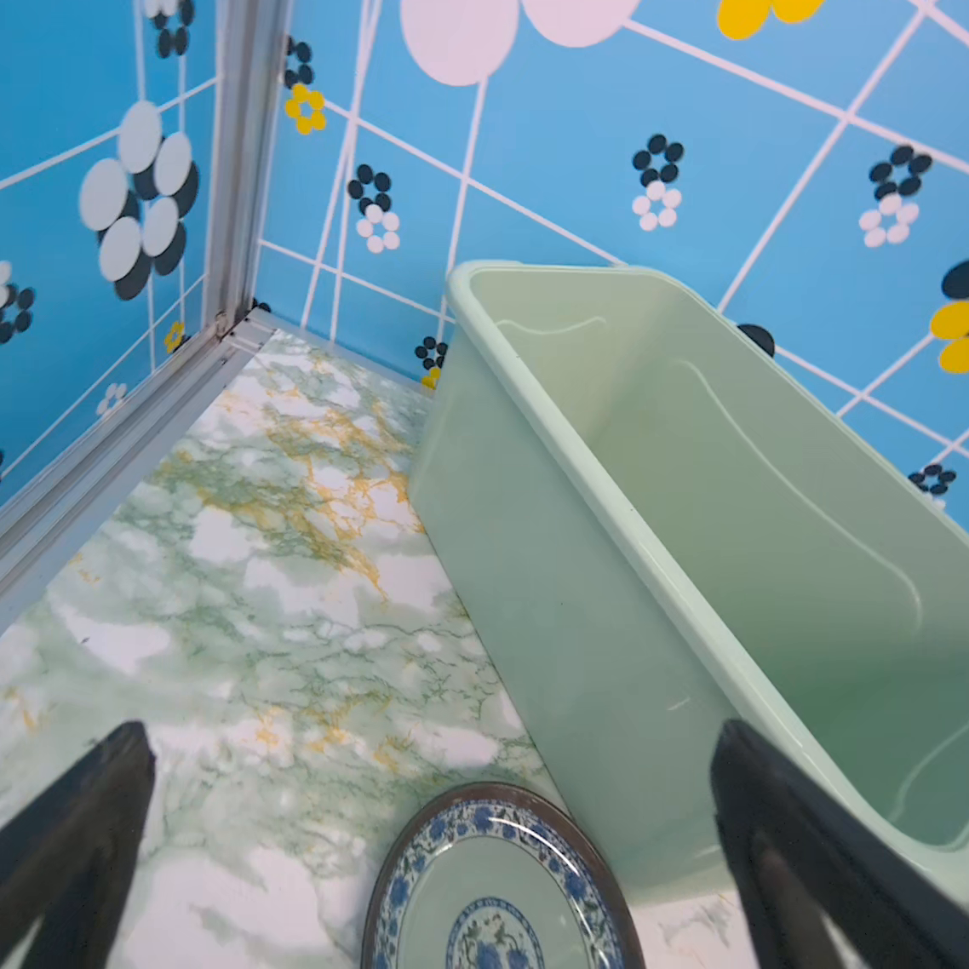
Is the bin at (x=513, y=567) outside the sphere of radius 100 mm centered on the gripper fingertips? yes
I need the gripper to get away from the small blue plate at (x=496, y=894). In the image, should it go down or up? up
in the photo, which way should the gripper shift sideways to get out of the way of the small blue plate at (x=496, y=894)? left
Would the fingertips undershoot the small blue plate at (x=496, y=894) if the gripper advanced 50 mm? yes
